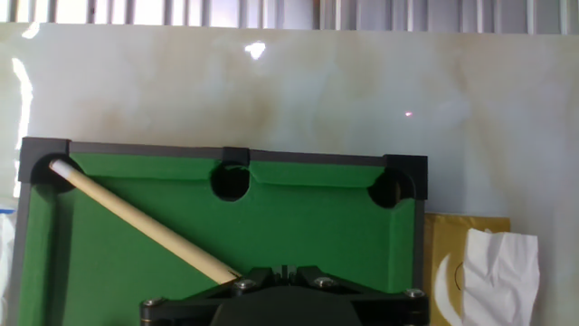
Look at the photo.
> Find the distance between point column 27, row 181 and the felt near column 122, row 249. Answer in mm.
96 millimetres
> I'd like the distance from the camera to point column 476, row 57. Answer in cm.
45.1 centimetres
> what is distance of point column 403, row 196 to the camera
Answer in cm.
37.2 centimetres
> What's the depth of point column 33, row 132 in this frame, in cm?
41.5 centimetres
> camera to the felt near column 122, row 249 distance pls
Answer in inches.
14.1 inches
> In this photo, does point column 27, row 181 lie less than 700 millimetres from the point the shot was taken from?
yes
